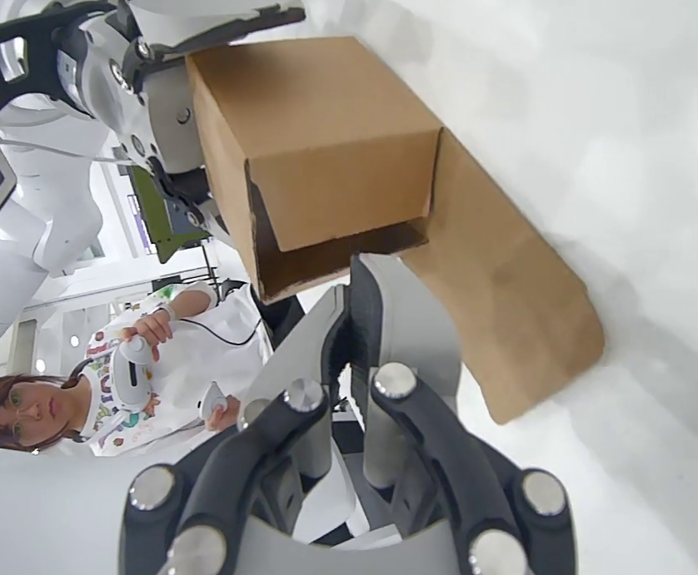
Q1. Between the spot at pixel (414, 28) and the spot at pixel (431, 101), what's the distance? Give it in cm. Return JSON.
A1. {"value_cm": 2.9}

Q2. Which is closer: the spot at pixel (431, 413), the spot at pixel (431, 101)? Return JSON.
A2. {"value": "spot at pixel (431, 413)"}

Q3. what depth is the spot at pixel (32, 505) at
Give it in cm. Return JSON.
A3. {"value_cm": 38.5}

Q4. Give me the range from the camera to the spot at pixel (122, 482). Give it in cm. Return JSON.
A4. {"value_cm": 44.7}

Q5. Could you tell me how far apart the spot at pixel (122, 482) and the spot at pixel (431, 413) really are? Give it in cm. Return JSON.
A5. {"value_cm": 50.1}

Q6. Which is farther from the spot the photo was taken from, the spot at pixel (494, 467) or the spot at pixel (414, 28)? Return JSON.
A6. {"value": "spot at pixel (414, 28)"}

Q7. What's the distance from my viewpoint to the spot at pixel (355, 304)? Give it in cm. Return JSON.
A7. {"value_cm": 11.2}

